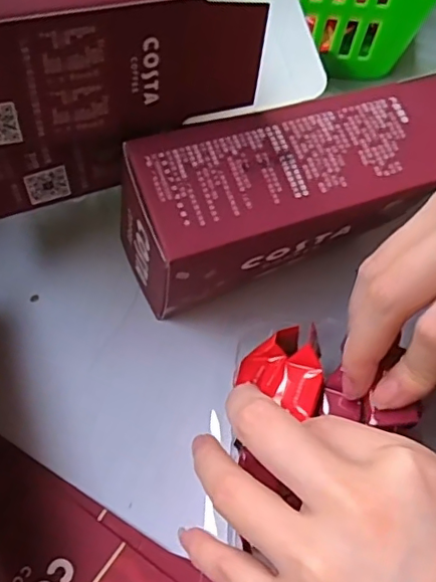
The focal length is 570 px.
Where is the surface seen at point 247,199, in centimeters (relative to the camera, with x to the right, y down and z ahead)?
(1.1, -3.3, 21.3)

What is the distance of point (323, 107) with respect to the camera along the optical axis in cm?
23.4

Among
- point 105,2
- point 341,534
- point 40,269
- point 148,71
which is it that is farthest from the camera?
point 40,269

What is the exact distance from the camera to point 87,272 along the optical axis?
0.301 metres

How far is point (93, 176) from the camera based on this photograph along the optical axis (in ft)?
0.850

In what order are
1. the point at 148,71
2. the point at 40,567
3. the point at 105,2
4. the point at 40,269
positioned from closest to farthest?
the point at 105,2
the point at 148,71
the point at 40,567
the point at 40,269

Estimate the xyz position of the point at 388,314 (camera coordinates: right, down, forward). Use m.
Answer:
(0.058, 0.009, 0.196)

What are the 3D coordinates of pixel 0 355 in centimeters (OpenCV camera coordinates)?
(-10.9, 3.3, 28.0)

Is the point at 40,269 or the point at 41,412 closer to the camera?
the point at 41,412

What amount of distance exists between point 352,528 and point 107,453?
147 millimetres

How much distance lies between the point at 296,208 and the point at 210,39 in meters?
0.065

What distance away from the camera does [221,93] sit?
8.72 inches

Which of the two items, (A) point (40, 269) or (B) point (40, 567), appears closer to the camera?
(B) point (40, 567)

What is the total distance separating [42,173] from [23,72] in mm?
64

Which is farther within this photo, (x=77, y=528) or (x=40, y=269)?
(x=40, y=269)

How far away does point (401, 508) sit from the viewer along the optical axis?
5.59 inches

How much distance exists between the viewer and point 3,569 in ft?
0.752

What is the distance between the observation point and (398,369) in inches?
8.18

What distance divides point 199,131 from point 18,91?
2.60 inches

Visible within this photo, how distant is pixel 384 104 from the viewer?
0.778 ft

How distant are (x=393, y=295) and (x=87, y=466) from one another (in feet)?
0.513

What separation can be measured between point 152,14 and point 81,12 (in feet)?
0.073

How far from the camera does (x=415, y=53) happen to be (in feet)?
1.248
